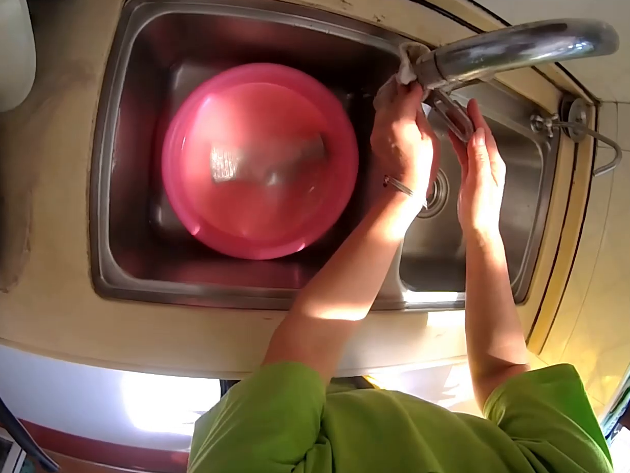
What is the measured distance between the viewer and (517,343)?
0.996 ft

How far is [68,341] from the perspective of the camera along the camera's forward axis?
30.3 cm

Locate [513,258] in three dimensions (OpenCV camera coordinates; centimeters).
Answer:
(39.6, 4.1, 54.0)

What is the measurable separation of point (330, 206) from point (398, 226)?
7.54 inches

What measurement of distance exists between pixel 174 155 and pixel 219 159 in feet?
0.246

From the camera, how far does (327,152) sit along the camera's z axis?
1.626 feet

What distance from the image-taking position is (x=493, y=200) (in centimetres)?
27.6

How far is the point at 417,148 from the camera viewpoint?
29.4cm

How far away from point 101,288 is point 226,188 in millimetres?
250

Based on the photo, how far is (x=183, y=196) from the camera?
1.458ft

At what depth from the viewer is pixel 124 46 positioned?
26.9cm

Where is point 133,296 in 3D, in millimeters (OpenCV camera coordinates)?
(-225, 71, 338)

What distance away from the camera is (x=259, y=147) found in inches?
18.49

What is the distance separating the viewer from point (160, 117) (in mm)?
440

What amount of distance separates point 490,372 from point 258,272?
14.45 inches

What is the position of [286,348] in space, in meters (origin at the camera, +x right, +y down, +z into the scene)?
(-0.027, 0.104, 0.283)
